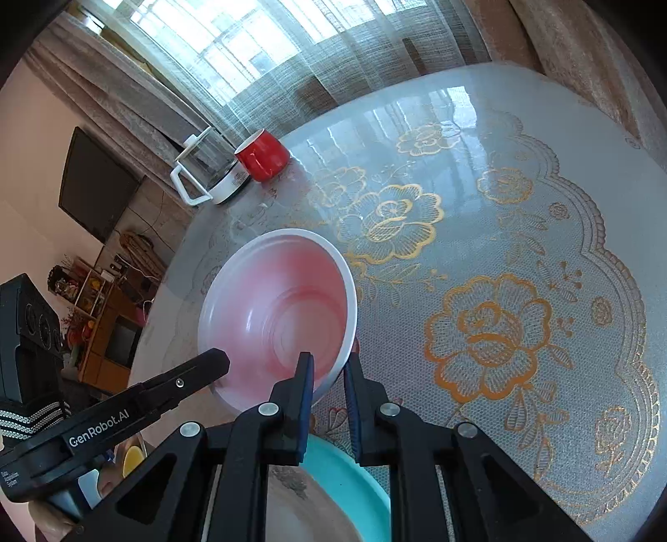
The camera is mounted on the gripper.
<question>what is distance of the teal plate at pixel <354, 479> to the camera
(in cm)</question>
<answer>12.7 cm.</answer>
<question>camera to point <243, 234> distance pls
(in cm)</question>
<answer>39.8 cm.</answer>
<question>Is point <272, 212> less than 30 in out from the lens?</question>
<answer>Yep.</answer>
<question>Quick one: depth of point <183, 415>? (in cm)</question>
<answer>25.8 cm.</answer>
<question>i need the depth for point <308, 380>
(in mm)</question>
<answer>99 mm.</answer>
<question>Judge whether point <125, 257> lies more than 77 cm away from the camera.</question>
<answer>Yep.</answer>
